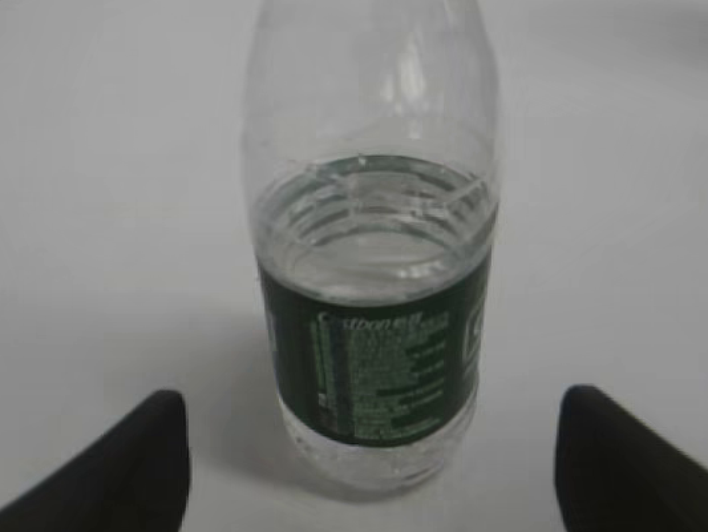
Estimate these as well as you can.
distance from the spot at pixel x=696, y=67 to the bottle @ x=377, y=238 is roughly twelve inches
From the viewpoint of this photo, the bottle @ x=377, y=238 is six inches away.
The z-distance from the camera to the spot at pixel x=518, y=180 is twelve inches.
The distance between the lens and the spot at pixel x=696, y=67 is fifteen inches.
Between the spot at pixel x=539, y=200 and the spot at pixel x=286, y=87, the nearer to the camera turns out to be the spot at pixel x=539, y=200.
